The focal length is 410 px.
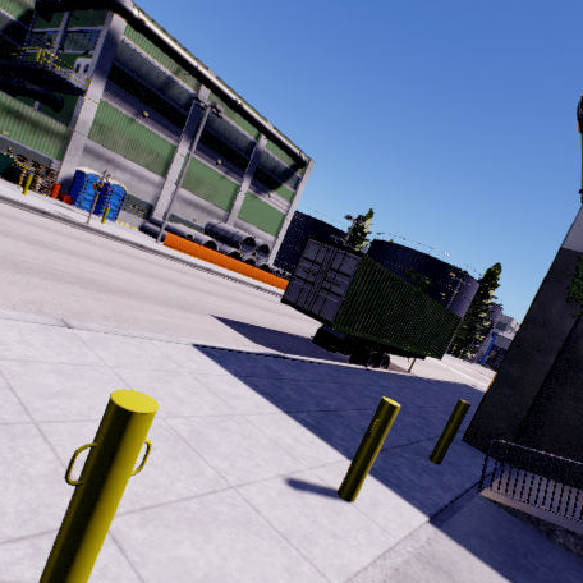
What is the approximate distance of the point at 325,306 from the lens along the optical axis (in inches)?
492

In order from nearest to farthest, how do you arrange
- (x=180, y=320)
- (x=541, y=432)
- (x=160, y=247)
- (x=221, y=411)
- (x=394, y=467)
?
(x=221, y=411), (x=394, y=467), (x=541, y=432), (x=180, y=320), (x=160, y=247)

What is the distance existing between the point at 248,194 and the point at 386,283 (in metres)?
34.2

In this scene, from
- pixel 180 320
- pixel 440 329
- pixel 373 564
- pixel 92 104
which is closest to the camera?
pixel 373 564

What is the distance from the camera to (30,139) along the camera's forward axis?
99.7ft

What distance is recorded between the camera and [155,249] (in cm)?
2428

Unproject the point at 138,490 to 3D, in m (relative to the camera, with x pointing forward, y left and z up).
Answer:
(3.09, 1.19, -1.56)

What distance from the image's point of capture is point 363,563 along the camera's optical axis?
326 cm

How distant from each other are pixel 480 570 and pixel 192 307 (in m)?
10.7

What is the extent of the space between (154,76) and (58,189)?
1205cm

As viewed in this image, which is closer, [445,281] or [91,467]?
[91,467]

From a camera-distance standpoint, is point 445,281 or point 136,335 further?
point 445,281

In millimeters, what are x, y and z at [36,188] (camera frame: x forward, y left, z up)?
(29506, 17274, 6761)

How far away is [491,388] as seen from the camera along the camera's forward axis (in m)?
9.16

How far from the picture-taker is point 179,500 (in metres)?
3.15

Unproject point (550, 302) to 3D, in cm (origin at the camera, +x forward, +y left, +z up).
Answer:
(890, -578, -28)

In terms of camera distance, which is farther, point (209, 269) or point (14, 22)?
point (14, 22)

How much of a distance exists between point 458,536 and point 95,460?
450 cm

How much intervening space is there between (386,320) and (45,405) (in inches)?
485

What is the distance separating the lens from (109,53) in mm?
32063

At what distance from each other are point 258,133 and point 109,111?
1507 cm

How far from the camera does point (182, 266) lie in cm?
2411

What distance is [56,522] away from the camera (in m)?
2.49
